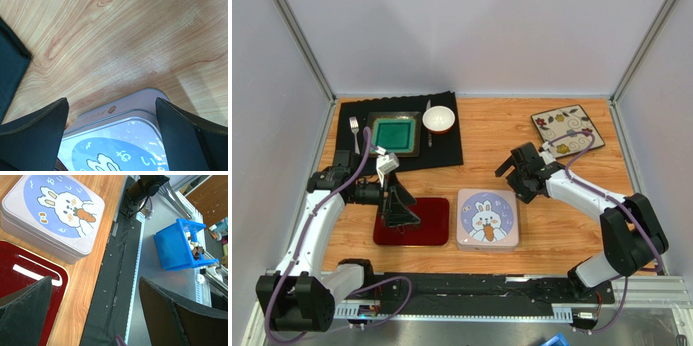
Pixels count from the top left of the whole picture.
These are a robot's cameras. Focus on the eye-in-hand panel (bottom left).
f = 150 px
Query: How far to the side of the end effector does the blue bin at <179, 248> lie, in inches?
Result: 10 in right.
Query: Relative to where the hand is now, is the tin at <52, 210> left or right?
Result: Left!
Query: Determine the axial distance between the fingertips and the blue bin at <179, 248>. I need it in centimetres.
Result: 27 cm more.
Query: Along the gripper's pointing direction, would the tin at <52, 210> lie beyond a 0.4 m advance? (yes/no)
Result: No
